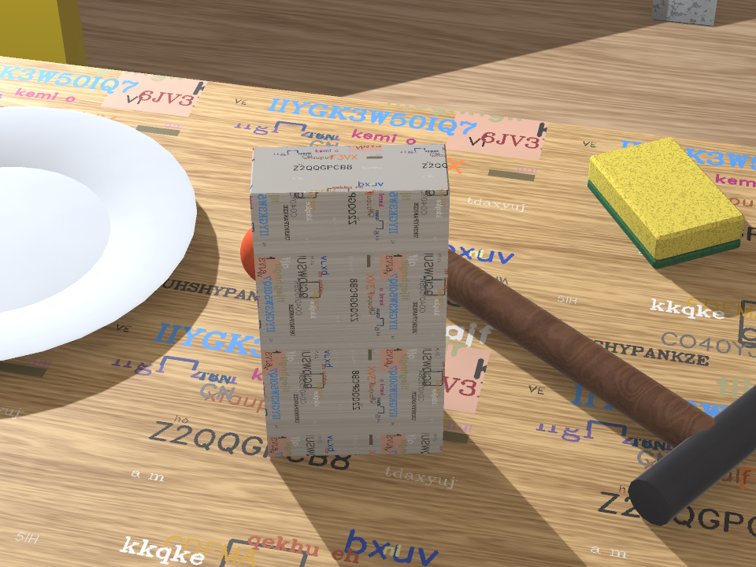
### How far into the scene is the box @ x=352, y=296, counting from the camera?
roughly 78 cm

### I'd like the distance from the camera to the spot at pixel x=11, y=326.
roughly 92 cm

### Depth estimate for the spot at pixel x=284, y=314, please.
roughly 79 cm

